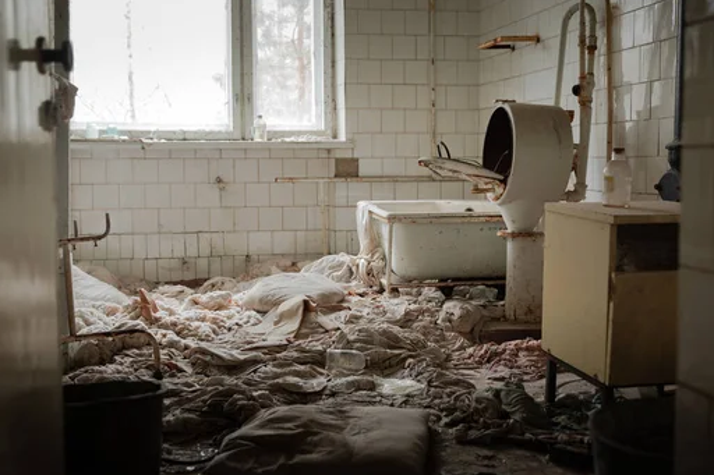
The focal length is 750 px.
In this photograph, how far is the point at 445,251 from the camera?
4670 millimetres

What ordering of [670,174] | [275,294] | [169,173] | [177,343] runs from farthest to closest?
[169,173]
[275,294]
[177,343]
[670,174]

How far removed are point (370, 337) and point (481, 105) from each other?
298cm

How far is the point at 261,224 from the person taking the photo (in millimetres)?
5890

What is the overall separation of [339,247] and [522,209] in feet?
7.54

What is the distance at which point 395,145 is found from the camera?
5.97 m

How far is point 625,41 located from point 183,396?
9.24ft

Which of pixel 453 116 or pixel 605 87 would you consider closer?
pixel 605 87

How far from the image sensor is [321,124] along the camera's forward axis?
614cm

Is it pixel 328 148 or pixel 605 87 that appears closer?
pixel 605 87

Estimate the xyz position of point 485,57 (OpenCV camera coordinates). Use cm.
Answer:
(102, -142, 589)

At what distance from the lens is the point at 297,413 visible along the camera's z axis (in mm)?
2524

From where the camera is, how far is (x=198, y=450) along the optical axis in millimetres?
2538

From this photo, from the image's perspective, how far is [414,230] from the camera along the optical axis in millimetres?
4633

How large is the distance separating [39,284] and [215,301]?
133 inches

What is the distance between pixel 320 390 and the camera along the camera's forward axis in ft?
10.1

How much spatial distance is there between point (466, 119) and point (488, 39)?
0.65m

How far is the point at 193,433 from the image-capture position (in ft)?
8.72

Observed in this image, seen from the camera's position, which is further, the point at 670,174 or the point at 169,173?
the point at 169,173

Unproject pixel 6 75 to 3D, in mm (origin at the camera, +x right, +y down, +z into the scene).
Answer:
(-553, -255, 1176)

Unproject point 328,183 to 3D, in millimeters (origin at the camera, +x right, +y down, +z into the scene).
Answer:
(-228, -433, 5955)

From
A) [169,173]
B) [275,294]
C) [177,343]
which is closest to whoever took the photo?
[177,343]

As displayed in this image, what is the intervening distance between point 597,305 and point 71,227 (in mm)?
3862
